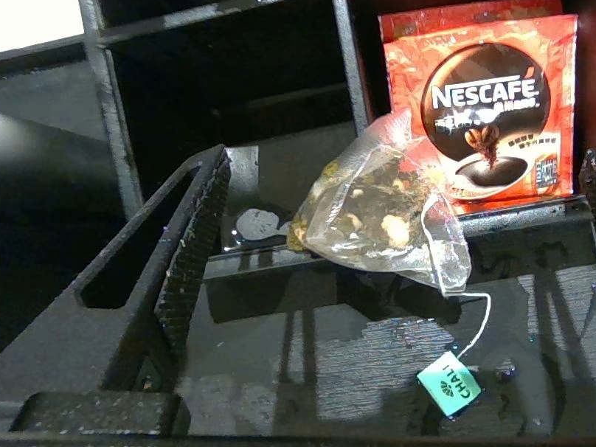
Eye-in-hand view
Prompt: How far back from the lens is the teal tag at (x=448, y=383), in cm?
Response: Approx. 19.2 cm

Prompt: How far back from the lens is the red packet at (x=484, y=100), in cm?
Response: Approx. 16.6 cm

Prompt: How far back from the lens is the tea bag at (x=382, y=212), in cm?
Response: Approx. 13.3 cm

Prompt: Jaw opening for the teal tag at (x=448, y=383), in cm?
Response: Approx. 1.9 cm

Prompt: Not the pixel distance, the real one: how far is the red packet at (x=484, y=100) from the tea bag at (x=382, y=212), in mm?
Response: Approx. 61 mm

